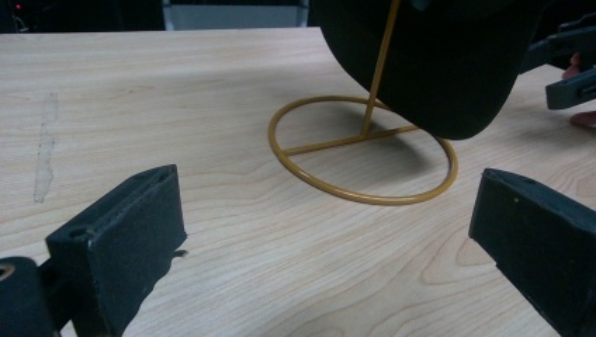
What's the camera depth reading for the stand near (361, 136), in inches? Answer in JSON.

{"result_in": 10.4}

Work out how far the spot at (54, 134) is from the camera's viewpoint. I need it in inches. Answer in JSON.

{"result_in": 9.1}

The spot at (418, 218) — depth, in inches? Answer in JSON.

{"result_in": 7.8}

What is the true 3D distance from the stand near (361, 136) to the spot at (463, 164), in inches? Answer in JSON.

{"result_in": 3.4}

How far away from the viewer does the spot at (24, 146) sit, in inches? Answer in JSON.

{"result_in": 8.5}

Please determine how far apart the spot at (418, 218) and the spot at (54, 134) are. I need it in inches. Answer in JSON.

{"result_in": 10.7}

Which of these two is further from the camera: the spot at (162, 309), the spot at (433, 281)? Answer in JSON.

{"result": "spot at (433, 281)"}

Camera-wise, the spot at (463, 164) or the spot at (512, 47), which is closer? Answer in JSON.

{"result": "spot at (512, 47)"}

